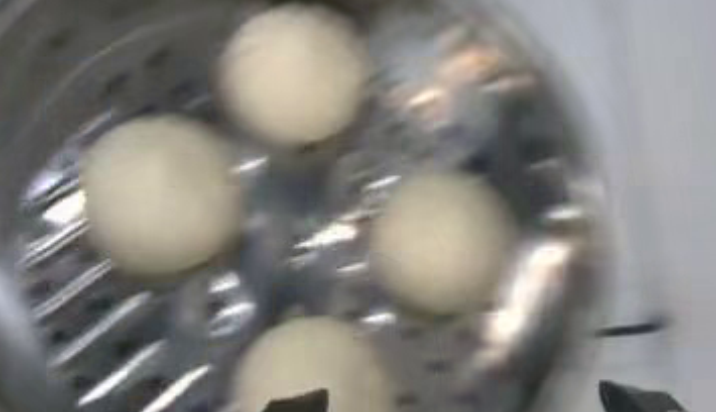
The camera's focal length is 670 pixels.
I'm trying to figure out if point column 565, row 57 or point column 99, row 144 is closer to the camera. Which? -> Point column 99, row 144
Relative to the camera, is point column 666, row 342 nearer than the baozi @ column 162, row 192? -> No
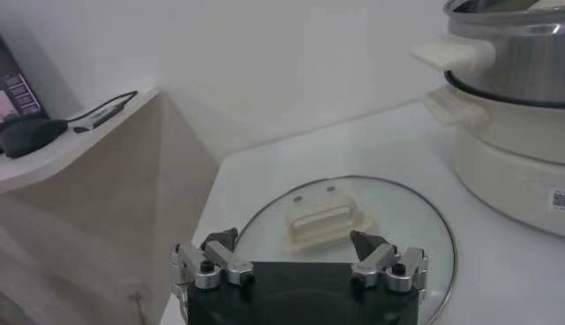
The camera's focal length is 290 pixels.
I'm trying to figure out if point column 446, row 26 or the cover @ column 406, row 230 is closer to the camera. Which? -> The cover @ column 406, row 230
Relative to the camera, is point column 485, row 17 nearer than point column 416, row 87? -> Yes
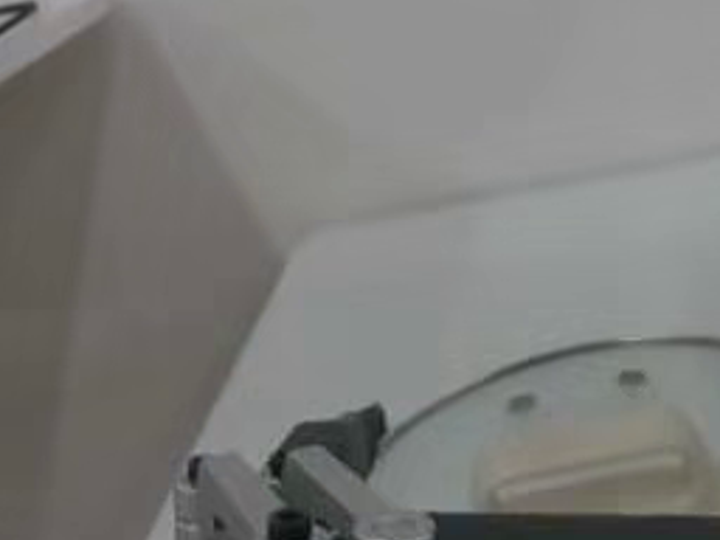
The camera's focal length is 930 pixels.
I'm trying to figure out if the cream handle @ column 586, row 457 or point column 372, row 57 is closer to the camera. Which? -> The cream handle @ column 586, row 457
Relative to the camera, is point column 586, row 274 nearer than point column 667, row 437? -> No
